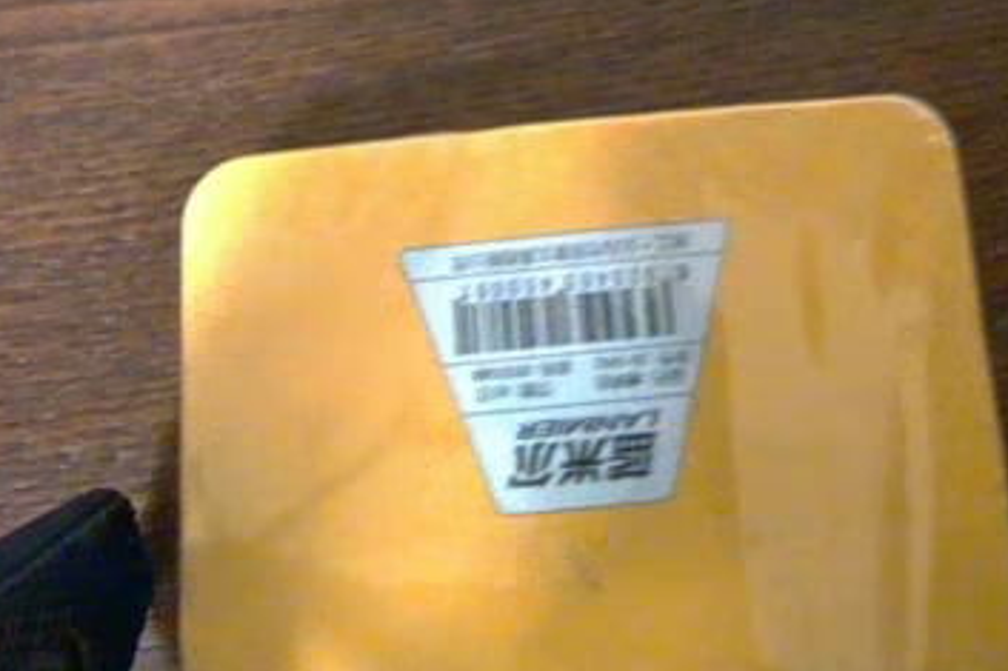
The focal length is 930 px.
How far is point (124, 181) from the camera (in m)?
0.108
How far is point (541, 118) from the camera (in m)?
0.109
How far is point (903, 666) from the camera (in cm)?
8.4
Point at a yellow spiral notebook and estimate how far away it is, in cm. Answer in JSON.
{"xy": [598, 478], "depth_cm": 8.7}
